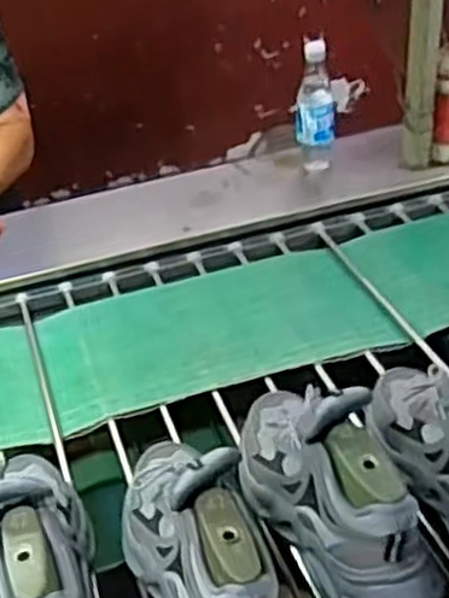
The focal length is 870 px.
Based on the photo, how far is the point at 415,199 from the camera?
1522mm

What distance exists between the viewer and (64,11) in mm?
2645

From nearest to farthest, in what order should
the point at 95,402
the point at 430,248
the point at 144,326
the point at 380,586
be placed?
the point at 380,586 → the point at 95,402 → the point at 144,326 → the point at 430,248

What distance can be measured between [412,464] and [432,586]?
163 mm

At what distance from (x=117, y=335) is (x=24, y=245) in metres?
0.428

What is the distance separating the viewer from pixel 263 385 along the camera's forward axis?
113.6 centimetres

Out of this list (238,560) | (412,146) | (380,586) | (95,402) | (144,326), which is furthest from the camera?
(412,146)

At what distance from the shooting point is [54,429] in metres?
1.071

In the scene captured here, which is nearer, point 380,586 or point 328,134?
point 380,586

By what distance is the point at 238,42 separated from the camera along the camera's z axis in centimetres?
282.9

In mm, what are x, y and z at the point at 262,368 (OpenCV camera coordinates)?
(50, 92, 1142)

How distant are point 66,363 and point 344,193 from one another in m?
0.631

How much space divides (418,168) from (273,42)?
143.6 cm

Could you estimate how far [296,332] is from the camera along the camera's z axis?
1.202m

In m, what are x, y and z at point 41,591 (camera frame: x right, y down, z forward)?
(-0.148, 0.237, 0.676)

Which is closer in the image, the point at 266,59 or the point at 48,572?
the point at 48,572

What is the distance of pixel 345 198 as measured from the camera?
1.574 m

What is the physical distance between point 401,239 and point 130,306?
447 mm

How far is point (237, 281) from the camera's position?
1.315 m

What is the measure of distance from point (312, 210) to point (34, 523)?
0.891 metres

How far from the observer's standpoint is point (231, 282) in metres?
1.310

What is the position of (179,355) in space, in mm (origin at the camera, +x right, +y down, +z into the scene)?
(-61, 77, 1174)

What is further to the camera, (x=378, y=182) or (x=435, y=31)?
(x=378, y=182)
